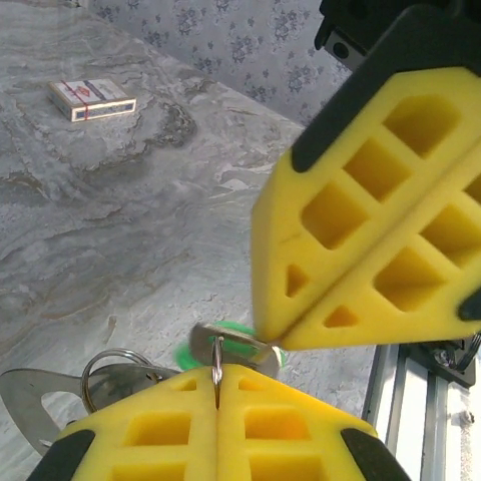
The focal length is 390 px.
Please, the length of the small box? Approximately 9.4 cm
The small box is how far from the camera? Approximately 45.4 cm
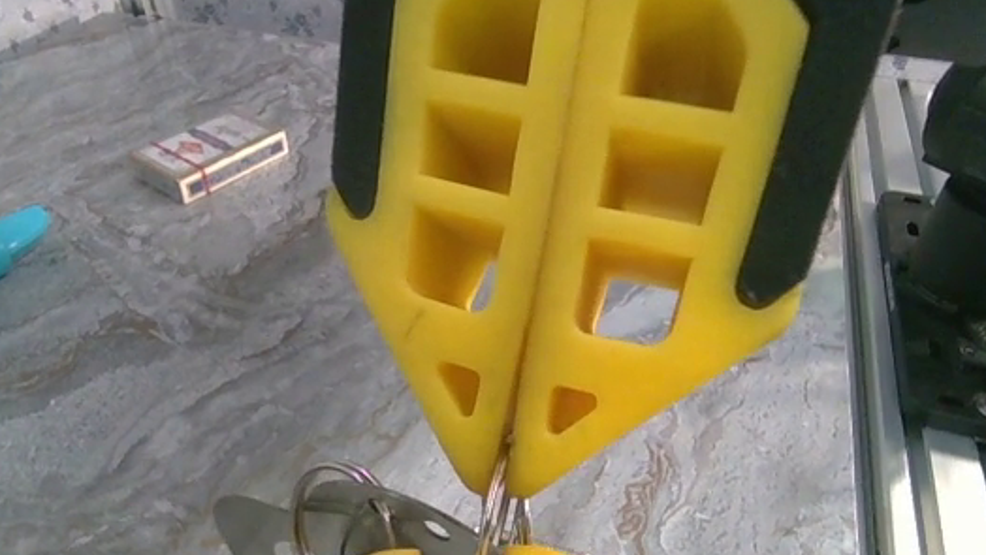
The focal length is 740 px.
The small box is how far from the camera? Approximately 48.2 cm
